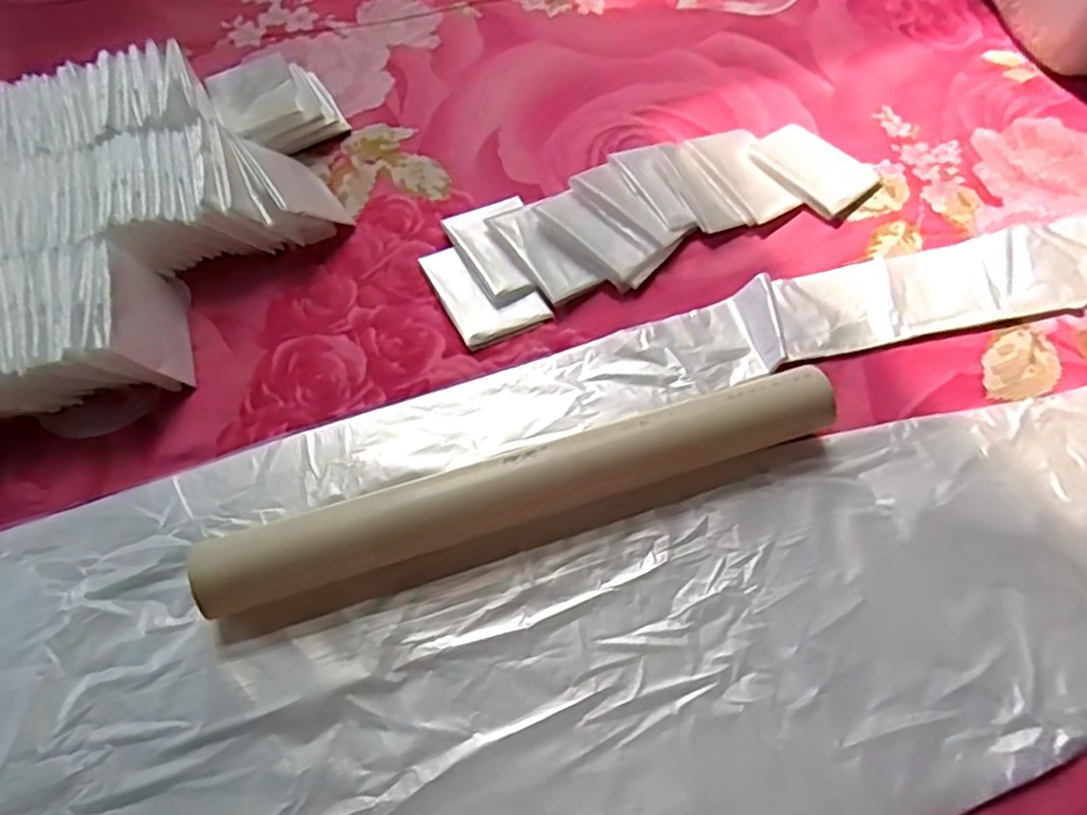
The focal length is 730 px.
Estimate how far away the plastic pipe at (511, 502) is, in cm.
39.7
